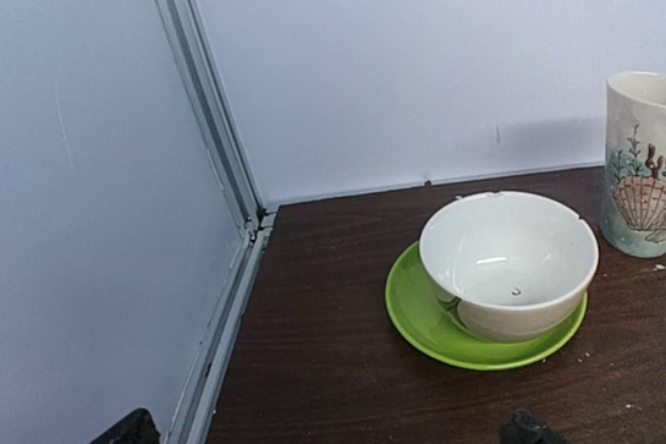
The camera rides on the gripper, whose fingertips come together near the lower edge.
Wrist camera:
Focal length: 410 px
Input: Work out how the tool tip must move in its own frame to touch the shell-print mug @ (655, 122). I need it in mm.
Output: 226 to the right, 63 up and 165 forward
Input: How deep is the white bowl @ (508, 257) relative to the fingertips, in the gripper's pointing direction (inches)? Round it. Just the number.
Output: 8
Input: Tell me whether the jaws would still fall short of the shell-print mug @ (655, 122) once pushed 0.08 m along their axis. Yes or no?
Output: Yes.
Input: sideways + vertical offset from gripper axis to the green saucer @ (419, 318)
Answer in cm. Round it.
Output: 6 to the right and 9 down
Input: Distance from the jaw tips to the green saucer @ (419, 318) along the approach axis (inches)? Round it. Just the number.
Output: 7
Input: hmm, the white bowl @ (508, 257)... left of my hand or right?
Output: right
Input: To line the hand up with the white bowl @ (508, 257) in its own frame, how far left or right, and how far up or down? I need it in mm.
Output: 137 to the right and 55 down
